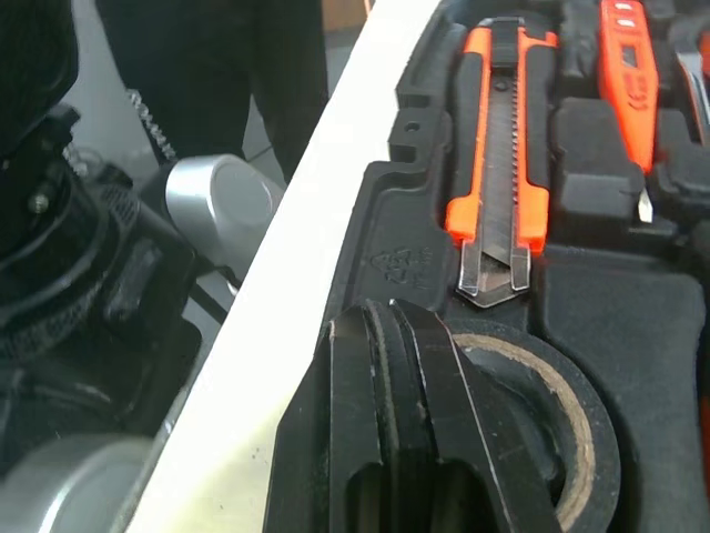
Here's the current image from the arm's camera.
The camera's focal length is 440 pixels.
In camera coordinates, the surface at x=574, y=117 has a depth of fourteen centimetres.
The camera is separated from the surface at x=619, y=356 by nine centimetres.
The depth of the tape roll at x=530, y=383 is nine centimetres.
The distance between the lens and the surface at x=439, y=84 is sixteen centimetres.
